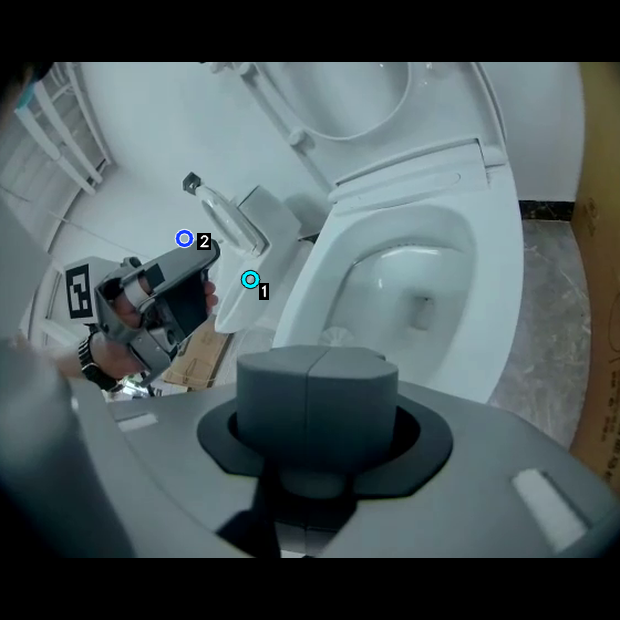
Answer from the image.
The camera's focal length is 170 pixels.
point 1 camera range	0.755 metres
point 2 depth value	1.662 metres
